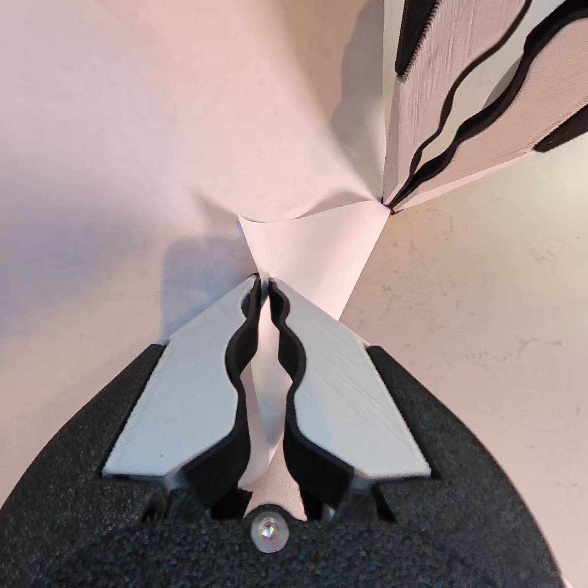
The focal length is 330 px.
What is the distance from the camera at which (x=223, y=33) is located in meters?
0.169

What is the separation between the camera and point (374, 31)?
0.687 feet

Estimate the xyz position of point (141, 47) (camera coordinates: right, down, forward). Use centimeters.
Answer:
(-6.8, -10.7, 15.1)

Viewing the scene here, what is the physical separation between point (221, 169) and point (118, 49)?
6.4cm

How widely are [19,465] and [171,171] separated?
0.129 m

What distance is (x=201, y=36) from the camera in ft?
0.537

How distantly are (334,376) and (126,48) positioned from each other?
165 mm

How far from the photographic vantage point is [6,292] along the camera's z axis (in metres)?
0.115

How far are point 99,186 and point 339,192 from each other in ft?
0.373

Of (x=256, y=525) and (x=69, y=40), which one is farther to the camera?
(x=69, y=40)

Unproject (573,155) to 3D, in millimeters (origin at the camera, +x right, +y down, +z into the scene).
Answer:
(201, -98, 270)

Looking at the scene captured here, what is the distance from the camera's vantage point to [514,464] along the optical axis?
201mm

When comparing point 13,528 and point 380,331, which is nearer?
point 13,528

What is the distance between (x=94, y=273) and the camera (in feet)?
0.420

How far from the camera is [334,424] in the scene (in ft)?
0.238

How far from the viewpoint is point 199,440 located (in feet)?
0.217

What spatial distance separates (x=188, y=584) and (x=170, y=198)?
0.451 feet

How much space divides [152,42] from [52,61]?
0.042 meters

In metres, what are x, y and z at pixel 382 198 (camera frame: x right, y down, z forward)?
(0.047, -0.051, 0.193)

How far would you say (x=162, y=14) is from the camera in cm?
15.8
